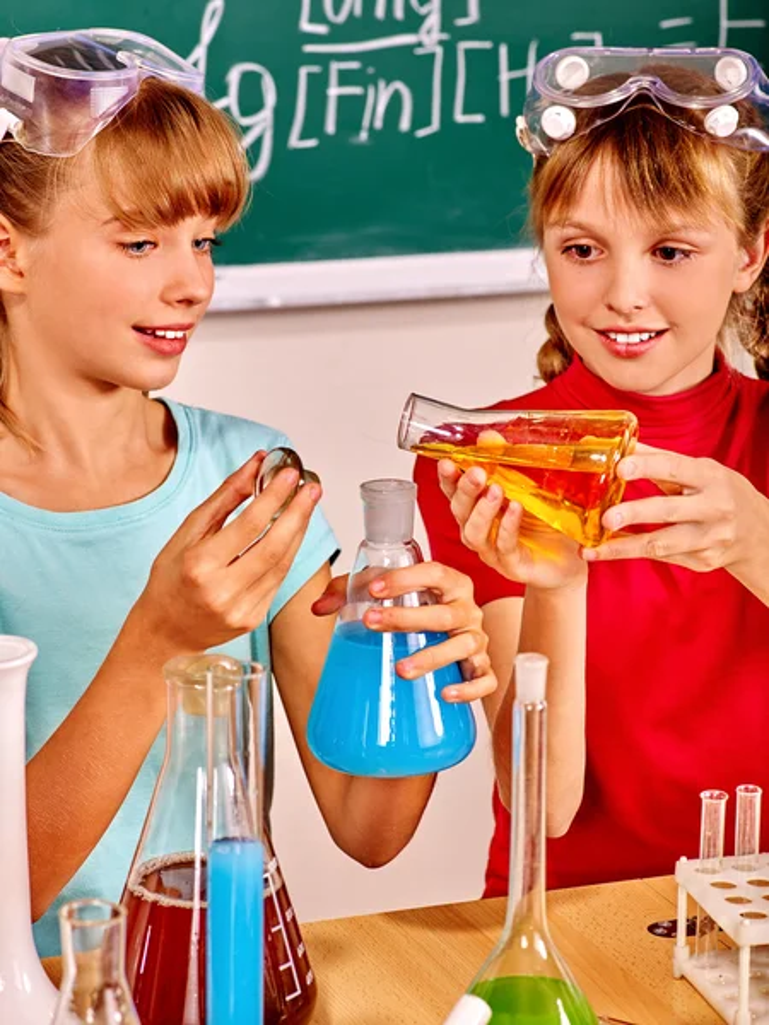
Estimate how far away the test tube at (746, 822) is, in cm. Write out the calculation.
Edge pixels: (748, 784), (747, 871)
True size: about 5.2 cm
Size in the image = sqrt((748 - 747)^2 + (871 - 784)^2) = 87 px
Focal length: about 2250 px
Distance = focal length * true size / size in the image = 2250 * 5.2 / 87 = 134.5 cm
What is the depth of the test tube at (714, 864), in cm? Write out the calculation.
Edge pixels: (714, 789), (708, 966)
True size: about 10.5 cm
Size in the image = sqrt((714 - 708)^2 + (966 - 789)^2) = 177 px
Distance = focal length * true size / size in the image = 2250 * 10.5 / 177 = 133.5 cm
